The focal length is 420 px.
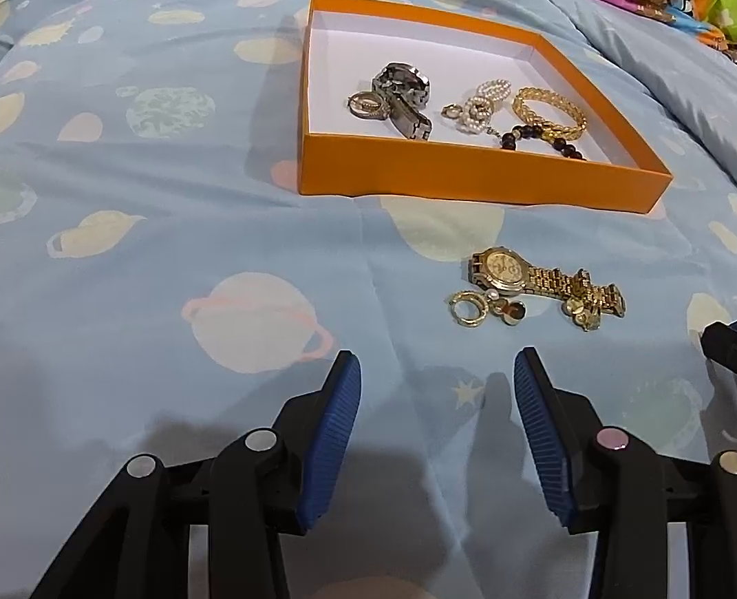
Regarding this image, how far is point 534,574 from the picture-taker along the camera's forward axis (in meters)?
0.103

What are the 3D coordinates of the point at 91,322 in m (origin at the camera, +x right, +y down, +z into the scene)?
(-0.098, 0.011, 0.127)

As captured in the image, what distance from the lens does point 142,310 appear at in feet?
0.439

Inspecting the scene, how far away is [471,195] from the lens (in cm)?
18.7

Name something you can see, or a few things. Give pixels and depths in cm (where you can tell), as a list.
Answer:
- orange tray (475, 176): 17.7 cm
- gold bangle (548, 115)
- gold watch (544, 275): 17.0 cm
- silver watch (401, 94): 22.3 cm

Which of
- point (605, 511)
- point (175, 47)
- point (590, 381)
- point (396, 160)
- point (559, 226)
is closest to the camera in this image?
point (605, 511)

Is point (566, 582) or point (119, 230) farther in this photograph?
point (119, 230)

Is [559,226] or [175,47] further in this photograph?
[175,47]

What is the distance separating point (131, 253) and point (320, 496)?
0.118 metres

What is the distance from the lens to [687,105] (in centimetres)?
31.7

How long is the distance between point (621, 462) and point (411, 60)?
0.293 metres

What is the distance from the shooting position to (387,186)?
17.7 centimetres

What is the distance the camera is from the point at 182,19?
10.41 inches

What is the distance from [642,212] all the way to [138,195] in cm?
27.0

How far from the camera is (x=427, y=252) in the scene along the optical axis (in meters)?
0.168

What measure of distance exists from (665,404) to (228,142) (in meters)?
0.231

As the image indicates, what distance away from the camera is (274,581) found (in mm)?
52

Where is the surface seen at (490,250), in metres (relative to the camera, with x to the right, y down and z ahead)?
(0.051, -0.020, 0.173)
